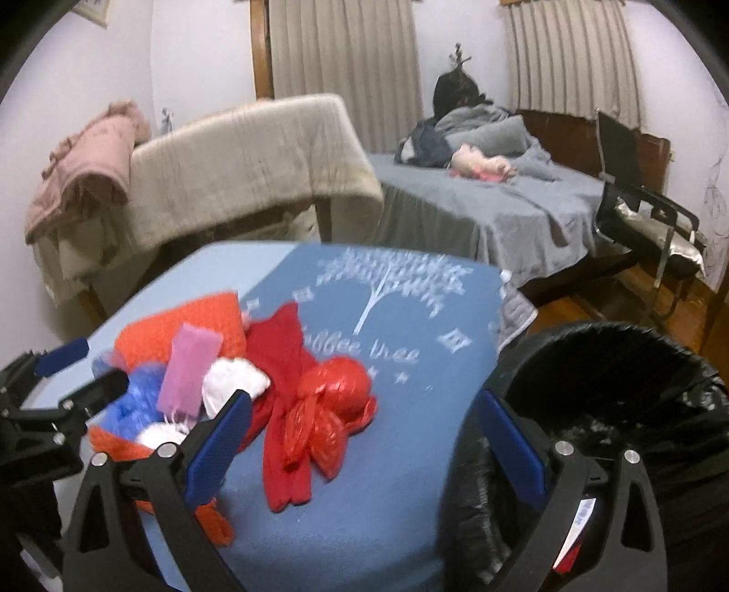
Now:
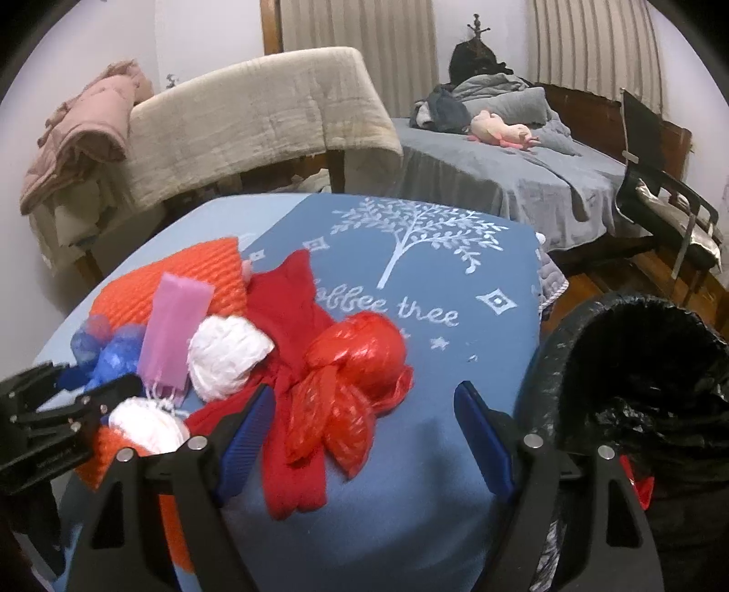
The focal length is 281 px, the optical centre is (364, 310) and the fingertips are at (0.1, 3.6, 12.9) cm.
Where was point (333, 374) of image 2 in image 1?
[314, 402]
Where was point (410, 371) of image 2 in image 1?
[374, 400]
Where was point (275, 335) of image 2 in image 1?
[271, 373]
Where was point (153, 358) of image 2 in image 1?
[173, 391]
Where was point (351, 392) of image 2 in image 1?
[327, 415]
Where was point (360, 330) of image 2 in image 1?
[334, 370]
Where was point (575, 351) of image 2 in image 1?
[519, 380]
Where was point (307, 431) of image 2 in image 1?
[296, 444]
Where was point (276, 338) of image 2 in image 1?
[272, 375]
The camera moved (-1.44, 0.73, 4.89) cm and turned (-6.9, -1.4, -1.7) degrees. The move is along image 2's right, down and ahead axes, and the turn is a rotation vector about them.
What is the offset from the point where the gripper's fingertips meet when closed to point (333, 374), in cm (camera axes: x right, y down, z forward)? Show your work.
Same point in image 1: (314, 402)
Lens distortion: too large to triangulate
Depth: about 12.6 cm
Right of the camera = (x - centre x) * depth / focal length = (333 - 364) * 12.6 / 281 = -1.4 cm
Down from the camera = (y - centre y) * depth / focal length = (374 - 310) * 12.6 / 281 = 2.9 cm
From the fingertips = (right, down, depth) - fingertips = (-1.4, 2.9, 12.6) - (0.1, 3.6, 12.9) = (-1.5, -0.7, -0.3) cm
Between the fingers? yes
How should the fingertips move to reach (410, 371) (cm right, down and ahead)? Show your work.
Same point in image 1: (374, 400)
Lens distortion: small
Without the rotation = (374, 400) rotated by (6.9, 1.4, 1.7) degrees = (378, 364)
Disparity in x = 378 - 410 = -32 px
Pixels from centre = 378 - 364 = 14 px
Depth = (focal length * move right - pixels from centre * move ahead) / disparity = (281 * (-1.44) - 14 * 4.89) / (-32) = (-404.64 - 68.46) / (-32) = -473.1 / (-32) = 14.8 cm
Right of the camera = (x - centre x) * depth / focal length = (410 - 364) * 14.8 / 281 = 2.4 cm
Down from the camera = (y - centre y) * depth / focal length = (371 - 310) * 14.8 / 281 = 3.2 cm
From the fingertips = (right, down, depth) - fingertips = (2.4, 3.2, 14.8) - (0.1, 3.6, 12.9) = (2.3, -0.4, 1.9) cm
Between the fingers? no
